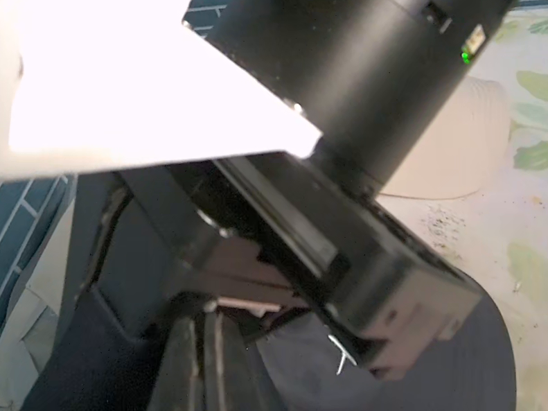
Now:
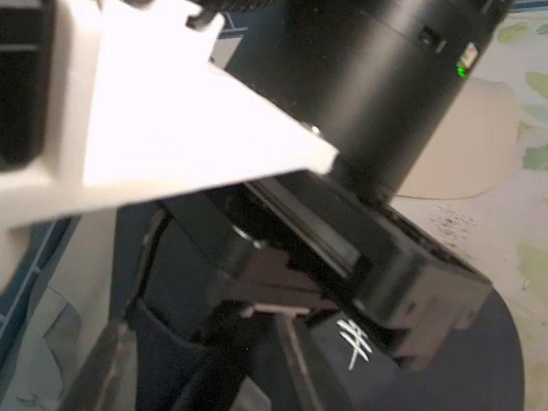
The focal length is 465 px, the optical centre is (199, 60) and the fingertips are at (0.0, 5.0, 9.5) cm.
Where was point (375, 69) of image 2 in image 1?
[370, 45]
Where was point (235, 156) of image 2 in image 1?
[203, 131]
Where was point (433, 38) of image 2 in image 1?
[438, 15]
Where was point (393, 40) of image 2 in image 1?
[393, 14]
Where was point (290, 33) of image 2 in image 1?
[279, 0]
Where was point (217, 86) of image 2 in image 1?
[188, 51]
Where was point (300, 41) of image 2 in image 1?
[289, 10]
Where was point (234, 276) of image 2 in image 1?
[195, 267]
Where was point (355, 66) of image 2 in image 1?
[348, 41]
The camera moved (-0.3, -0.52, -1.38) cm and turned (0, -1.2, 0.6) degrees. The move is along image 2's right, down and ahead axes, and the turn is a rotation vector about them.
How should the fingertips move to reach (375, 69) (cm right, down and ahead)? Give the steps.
Match in image 1: (370, 45)
Lens distortion: small
Without the rotation = (370, 45) rotated by (0, 1.2, -0.6) degrees = (381, 43)
Parallax in y = 43 − 69 = -26 px
Pixels from centre = 43 − 60 = -17 px
Depth = (focal length × move down − pixels from centre × move ahead) ÷ parallax = (465 × (-0.52) − (-17) × (-1.38)) ÷ (-26) = (-241.8 − 23.46) ÷ (-26) = -265.26 ÷ (-26) = 10.2 cm
Right of the camera = (x − centre x) × depth ÷ focal length = (375 − 199) × 10.2 ÷ 465 = 3.9 cm
Down from the camera = (y − centre y) × depth ÷ focal length = (69 − 60) × 10.2 ÷ 465 = 0.2 cm
From the fingertips = (right, down, depth) − fingertips = (3.9, 0.2, 10.2) − (0.0, 5.0, 9.5) = (3.9, -4.8, 0.7) cm
Between the fingers? no
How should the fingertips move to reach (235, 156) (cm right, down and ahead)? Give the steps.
Match in image 1: (203, 131)
Lens distortion: small, but non-square pixels can throw off triangulation
Depth by eye ≈ 8.5 cm
Right of the camera ≈ 0.7 cm
Down from the camera ≈ 1.6 cm
From the fingertips = (right, down, depth) − fingertips = (0.7, 1.6, 8.5) − (0.0, 5.0, 9.5) = (0.7, -3.4, -1.0) cm
Between the fingers? no
